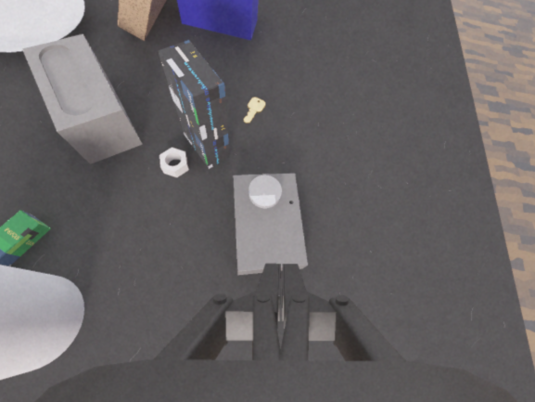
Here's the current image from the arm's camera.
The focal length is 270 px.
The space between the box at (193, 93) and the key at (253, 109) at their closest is 42 mm.
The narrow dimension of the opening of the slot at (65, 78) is 27 mm.
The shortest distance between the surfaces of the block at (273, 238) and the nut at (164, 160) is 53 mm.
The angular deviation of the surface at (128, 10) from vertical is 0 degrees.
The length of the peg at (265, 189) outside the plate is 9 mm.
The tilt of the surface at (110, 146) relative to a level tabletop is 90 degrees.
